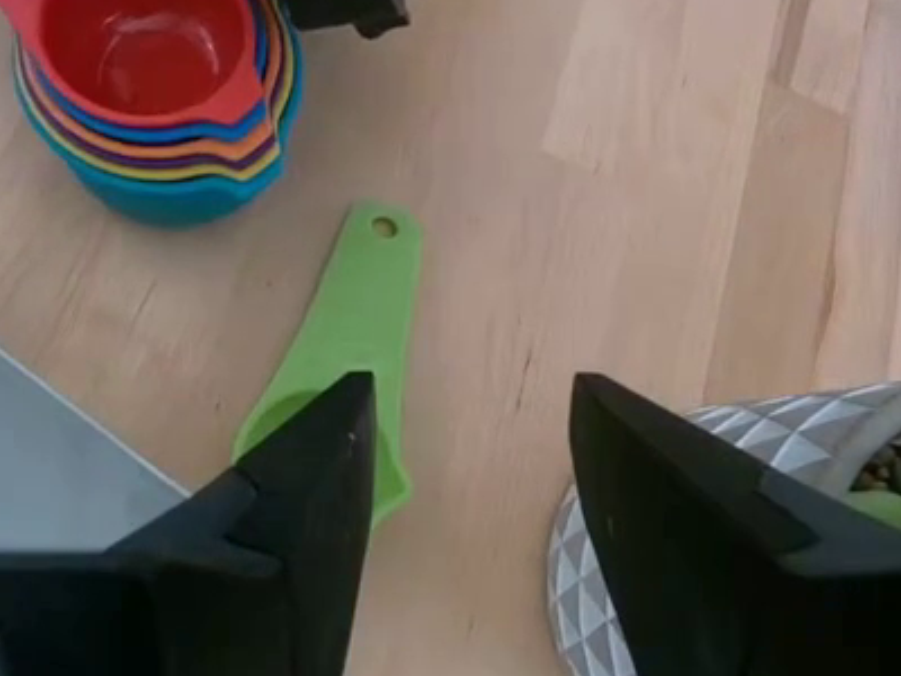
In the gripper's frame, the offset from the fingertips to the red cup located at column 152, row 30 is 88 mm to the left, 53 mm up and 135 mm forward.
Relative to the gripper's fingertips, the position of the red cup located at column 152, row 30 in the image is higher.
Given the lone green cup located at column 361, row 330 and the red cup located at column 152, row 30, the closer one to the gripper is the lone green cup.
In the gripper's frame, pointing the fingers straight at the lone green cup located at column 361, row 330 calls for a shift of 27 mm to the left and 45 mm down.
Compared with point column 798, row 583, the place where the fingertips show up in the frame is higher.
